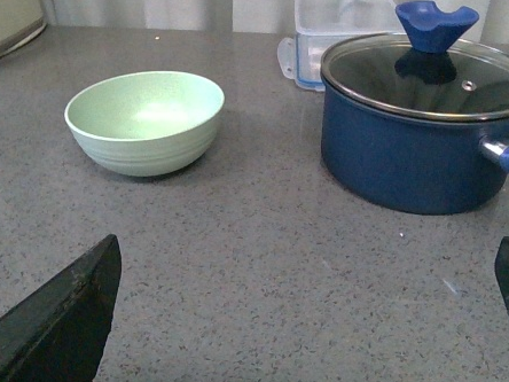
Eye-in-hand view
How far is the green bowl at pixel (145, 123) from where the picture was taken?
Relative to the camera, the green bowl at pixel (145, 123) sits at a depth of 17.4 in.
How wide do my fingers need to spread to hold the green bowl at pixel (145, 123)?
The green bowl at pixel (145, 123) is approximately 4.7 in in width.
